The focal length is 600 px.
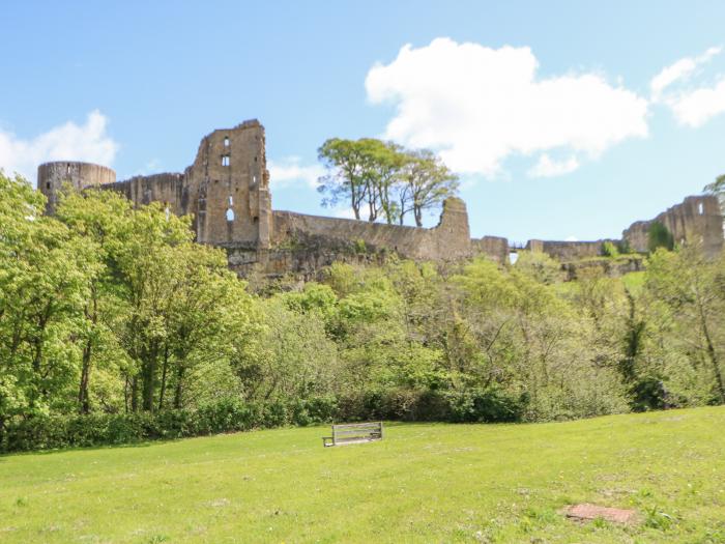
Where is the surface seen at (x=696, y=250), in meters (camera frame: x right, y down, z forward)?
(19.79, -1.29, 35.69)

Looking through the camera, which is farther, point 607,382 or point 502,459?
point 607,382

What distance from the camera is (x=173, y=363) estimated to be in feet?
86.4

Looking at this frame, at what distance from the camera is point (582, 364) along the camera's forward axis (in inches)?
1011

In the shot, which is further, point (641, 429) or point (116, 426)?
point (116, 426)

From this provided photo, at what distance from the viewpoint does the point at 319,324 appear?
33875mm

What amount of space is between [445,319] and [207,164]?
114ft

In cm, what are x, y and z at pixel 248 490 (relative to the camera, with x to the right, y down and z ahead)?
(-231, 441, 1216)

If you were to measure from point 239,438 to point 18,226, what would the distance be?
35.8 ft

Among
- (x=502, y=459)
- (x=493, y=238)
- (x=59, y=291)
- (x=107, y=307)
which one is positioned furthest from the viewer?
(x=493, y=238)

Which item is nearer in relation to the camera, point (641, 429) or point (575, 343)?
point (641, 429)

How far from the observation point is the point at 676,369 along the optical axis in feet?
88.6

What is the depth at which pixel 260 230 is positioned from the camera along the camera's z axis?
178 ft

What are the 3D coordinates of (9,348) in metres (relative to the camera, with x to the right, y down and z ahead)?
(-12.33, 2.68, 21.06)

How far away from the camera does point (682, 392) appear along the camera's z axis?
25859 mm

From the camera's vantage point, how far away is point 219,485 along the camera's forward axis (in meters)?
12.8

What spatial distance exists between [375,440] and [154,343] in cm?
1044

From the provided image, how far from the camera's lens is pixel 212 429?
25312 mm

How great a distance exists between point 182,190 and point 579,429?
46.2m

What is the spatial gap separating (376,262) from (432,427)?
3011 centimetres

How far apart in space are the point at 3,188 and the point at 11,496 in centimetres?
1235

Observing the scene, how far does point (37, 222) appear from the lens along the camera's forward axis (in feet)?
70.6

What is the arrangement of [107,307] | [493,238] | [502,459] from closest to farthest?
[502,459]
[107,307]
[493,238]
